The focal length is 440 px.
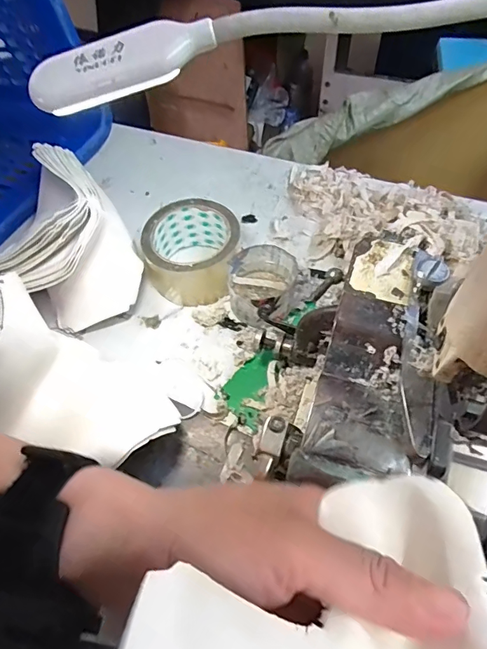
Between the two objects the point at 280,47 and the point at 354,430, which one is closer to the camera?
the point at 354,430

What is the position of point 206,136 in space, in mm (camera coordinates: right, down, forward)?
(-137, -693, 1611)

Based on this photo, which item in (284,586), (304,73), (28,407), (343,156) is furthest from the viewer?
(304,73)

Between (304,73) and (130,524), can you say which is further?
(304,73)

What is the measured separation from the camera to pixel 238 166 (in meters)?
0.59

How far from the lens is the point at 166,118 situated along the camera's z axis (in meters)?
1.67

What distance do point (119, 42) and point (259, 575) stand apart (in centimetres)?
21.8

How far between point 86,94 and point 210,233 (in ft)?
1.02

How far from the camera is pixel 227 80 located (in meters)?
1.45

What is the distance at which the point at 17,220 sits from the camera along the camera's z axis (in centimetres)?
52.7

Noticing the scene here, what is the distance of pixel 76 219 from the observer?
0.39 meters

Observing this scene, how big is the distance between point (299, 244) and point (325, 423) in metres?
0.30

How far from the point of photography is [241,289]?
464 mm

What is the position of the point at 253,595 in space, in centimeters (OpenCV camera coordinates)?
(0.3, 8.8, 14.2)

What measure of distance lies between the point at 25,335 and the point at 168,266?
0.16 metres

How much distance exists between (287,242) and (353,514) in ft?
1.23

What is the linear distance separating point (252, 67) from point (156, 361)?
5.004ft

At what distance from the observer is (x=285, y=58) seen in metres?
1.76

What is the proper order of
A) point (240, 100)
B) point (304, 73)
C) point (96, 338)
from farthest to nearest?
point (304, 73), point (240, 100), point (96, 338)

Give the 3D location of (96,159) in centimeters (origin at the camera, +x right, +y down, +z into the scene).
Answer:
(-20.0, -22.5, 59.7)

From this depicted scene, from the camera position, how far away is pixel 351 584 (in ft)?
0.46

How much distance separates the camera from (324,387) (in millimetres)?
262

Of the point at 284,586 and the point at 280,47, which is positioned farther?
the point at 280,47
